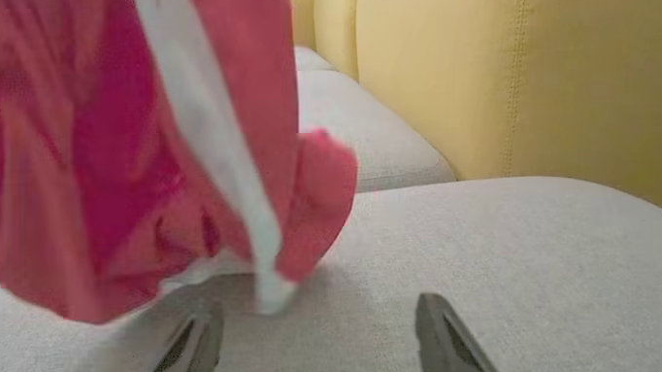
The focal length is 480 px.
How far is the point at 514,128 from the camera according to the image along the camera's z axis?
64.8 centimetres

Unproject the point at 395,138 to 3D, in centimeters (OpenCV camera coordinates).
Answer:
(10.2, -7.3, 79.1)

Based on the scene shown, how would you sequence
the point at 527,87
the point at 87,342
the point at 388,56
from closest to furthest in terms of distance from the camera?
the point at 87,342, the point at 527,87, the point at 388,56

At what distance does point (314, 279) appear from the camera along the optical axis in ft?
1.061

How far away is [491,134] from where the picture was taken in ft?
2.214

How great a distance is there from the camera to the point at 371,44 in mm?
1414

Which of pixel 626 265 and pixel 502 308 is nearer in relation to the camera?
pixel 502 308

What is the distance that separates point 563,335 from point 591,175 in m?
0.459

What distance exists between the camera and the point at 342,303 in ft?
0.968

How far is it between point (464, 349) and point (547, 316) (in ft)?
0.719

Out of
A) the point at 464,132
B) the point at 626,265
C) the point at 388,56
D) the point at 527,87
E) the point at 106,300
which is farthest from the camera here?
the point at 388,56

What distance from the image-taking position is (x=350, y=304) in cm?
29.5

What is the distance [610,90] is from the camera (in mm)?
620

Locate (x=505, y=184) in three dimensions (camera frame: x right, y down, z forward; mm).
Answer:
(177, -1, 503)

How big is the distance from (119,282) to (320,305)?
119 millimetres

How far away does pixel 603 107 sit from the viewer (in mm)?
625

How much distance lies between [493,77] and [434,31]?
0.750ft

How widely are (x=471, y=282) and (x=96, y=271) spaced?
0.745 feet

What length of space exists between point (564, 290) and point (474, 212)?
13.5 centimetres

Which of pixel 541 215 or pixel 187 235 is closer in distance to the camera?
pixel 187 235

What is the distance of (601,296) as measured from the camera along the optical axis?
0.292m

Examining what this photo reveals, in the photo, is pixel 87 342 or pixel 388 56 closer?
pixel 87 342

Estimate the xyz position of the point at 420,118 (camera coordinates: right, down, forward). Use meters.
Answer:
(0.167, -0.122, 0.941)
